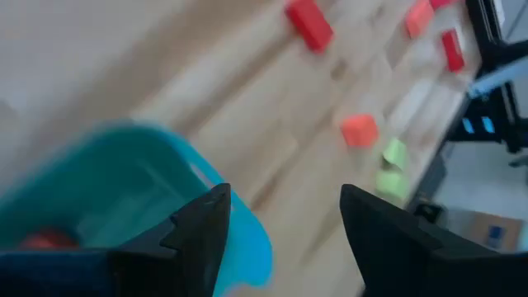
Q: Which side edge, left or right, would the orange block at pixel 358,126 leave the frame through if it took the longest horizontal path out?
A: left
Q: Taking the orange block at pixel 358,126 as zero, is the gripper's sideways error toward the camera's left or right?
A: left
